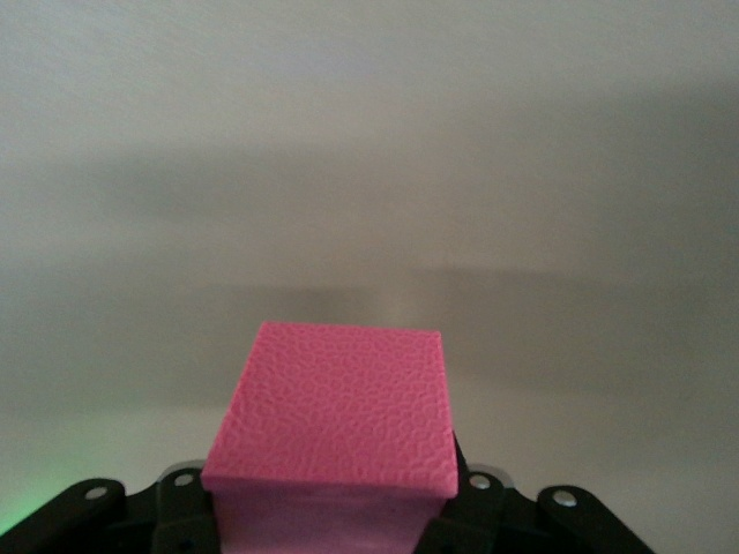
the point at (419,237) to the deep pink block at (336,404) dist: 11.0 centimeters
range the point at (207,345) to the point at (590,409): 21.2 centimeters
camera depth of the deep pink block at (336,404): 11.7 centimeters
